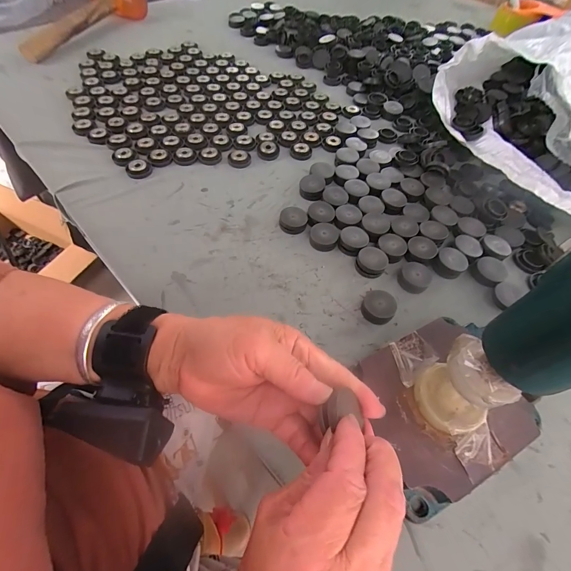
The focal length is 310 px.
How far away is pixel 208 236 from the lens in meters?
0.36

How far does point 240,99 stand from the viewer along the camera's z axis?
521 millimetres

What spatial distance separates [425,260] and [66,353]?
1.123 ft

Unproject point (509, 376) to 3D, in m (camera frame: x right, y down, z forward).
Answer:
(0.114, 0.046, 0.157)

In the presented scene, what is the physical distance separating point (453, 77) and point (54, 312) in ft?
1.96

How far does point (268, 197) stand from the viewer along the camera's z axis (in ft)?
1.34

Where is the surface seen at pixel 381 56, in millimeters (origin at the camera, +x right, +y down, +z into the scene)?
(184, -438, 590)

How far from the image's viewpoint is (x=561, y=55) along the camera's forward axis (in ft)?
1.23

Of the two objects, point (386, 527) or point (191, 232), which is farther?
point (191, 232)

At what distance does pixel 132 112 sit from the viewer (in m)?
0.48

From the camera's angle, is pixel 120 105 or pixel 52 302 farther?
pixel 120 105

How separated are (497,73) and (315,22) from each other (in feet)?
1.29

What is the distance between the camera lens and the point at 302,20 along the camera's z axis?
68.2 cm

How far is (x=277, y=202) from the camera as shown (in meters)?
0.40

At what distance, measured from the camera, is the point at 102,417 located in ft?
0.65

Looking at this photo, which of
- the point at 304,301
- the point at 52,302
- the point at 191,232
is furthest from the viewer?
the point at 191,232

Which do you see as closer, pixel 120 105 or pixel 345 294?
pixel 345 294

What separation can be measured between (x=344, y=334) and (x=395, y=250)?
120 millimetres

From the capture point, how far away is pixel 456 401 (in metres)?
0.23

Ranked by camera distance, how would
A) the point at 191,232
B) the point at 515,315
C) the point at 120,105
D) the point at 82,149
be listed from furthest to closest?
the point at 120,105
the point at 82,149
the point at 191,232
the point at 515,315

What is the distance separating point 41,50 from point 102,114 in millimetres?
252

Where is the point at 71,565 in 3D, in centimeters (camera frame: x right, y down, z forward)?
(-12.8, 16.8, 18.4)

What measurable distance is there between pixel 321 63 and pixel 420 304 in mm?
534
